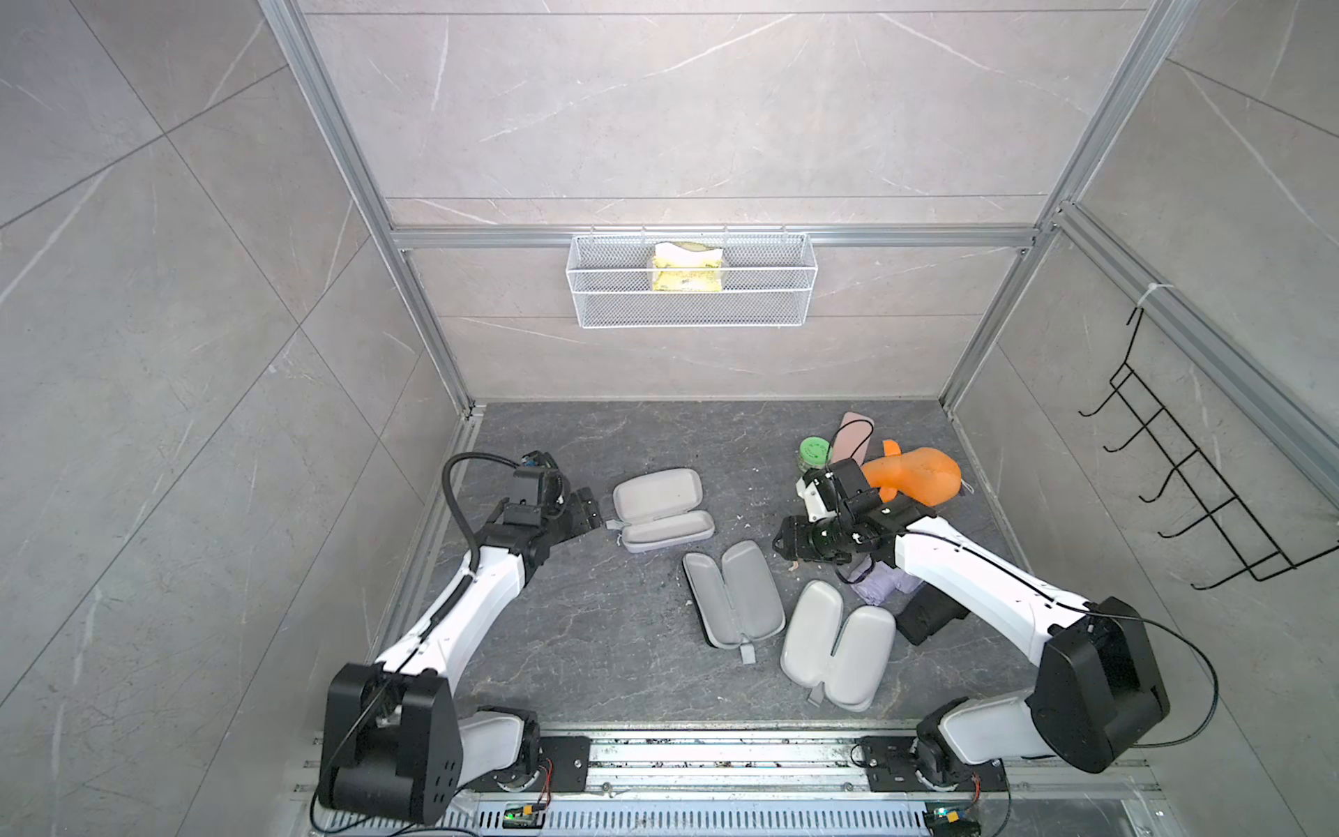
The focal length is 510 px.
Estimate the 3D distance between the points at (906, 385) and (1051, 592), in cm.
84.0
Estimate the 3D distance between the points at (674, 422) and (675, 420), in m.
0.007
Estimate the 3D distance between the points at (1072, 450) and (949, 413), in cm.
37.9
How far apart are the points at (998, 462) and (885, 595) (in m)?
0.447
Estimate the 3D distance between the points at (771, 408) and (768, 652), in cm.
57.4
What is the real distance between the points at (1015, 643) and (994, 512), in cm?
70.9
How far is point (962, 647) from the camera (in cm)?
86.8
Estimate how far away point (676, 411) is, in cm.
122.1
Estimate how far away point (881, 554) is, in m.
0.617
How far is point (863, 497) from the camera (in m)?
0.672
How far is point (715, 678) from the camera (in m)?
0.831
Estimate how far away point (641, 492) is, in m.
1.024
